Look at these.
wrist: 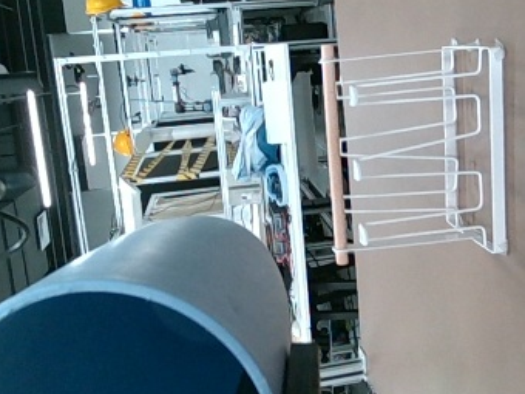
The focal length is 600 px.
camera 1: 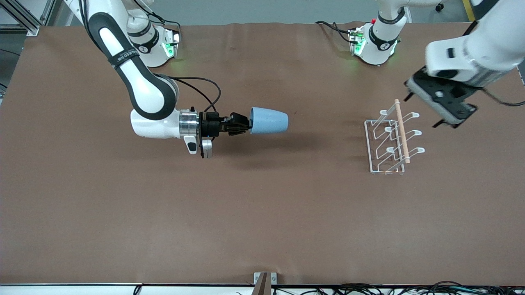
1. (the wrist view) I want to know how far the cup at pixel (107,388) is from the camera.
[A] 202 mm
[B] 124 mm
A
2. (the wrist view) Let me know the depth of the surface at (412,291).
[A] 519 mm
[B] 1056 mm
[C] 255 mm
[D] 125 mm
B
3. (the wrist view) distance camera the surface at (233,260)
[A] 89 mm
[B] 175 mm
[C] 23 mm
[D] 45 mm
B
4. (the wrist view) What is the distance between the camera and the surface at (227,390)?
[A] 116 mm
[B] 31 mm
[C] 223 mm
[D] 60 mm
C
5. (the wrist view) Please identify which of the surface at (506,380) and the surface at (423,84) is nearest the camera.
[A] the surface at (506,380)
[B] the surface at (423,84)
A
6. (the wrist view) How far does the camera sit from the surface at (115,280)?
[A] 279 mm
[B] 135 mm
B
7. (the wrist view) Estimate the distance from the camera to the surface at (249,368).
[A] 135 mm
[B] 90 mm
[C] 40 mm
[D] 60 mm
A
